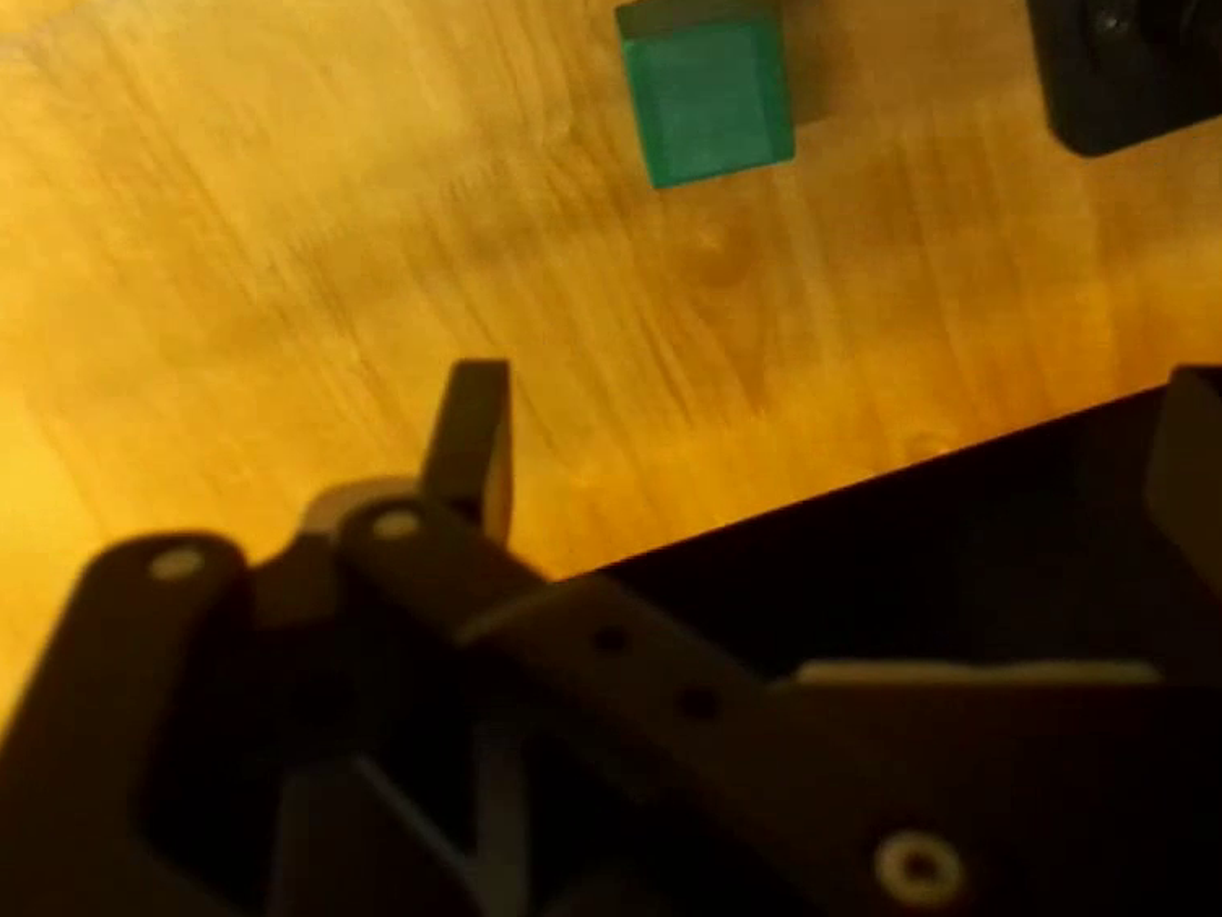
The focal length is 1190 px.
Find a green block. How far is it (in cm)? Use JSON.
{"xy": [704, 52], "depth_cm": 28.1}
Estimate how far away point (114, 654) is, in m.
0.092
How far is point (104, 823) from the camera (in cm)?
7.7
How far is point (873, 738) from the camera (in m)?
0.079
